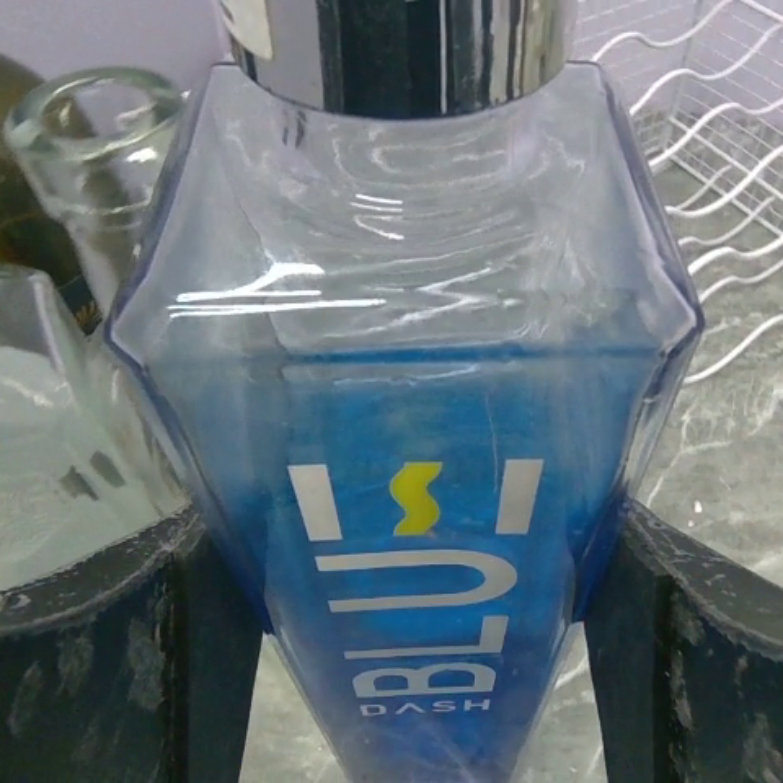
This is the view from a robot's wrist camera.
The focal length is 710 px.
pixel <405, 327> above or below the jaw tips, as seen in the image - above
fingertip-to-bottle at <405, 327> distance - 8.2 centimeters
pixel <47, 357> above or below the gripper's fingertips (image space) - above
